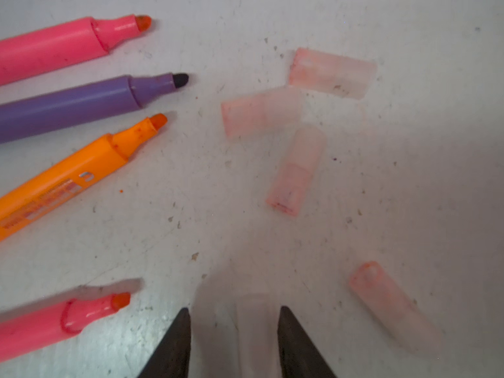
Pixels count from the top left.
[request] Which direction, right or left, would the pink pen near (x=44, y=327) travel in this view if relocated farther from the gripper on the same side? Format: JSON
[reply] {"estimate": "left"}
[request] If a visual-servo error is the purple pen near (x=22, y=118)'s pixel position minus the frosted pen cap near (x=309, y=141)'s, does the x part of that error point left or right? Format: JSON
[reply] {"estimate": "left"}
[request] Rotate the picture 270 degrees clockwise. Does the frosted pen cap near (x=309, y=141) end up above or below the pink pen near (x=44, y=327)? Format: JSON
[reply] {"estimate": "above"}
[request] Would packing the purple pen near (x=22, y=118) away shrink the tally of items right of the gripper in the camera's view? Format: JSON
[reply] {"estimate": "no"}
